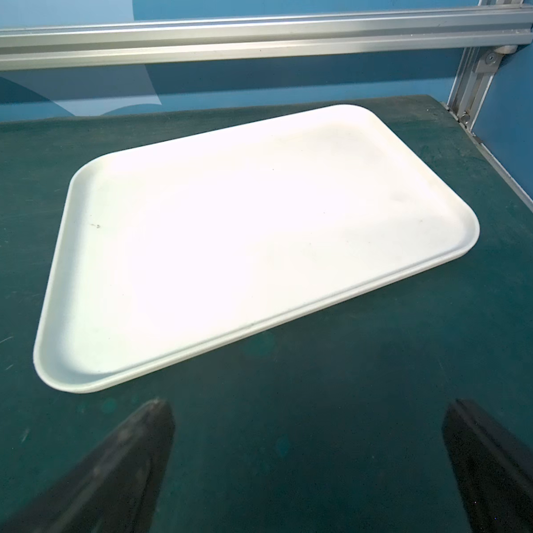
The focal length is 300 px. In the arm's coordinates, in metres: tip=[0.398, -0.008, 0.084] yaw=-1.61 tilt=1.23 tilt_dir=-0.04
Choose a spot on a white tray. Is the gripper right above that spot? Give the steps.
White tray: pixel (229, 230)
Spot straight below the gripper: (312, 478)
Gap right in the picture ≈ -0.068 m
Gap up in the picture ≈ 0.163 m
Picture right, in the arm's axes = (cos(yaw), sin(yaw)) = (cos(-1.61), sin(-1.61)) = (-0.039, -0.999)
Picture up, in the arm's axes = (-sin(yaw), cos(yaw)) = (0.999, -0.039)
Move = gap right × picture right + gap up × picture up = -0.068 × (-0.039, -0.999) + 0.163 × (0.999, -0.039) = (0.165, 0.062) m
New position = tip + move = (0.398, -0.008) + (0.165, 0.062) = (0.563, 0.054) m
Distance to move = √(0.165² + 0.062²) = 0.176 m
Lined up (within 0.02 m)? 0.176 ≥ 0.02, so no
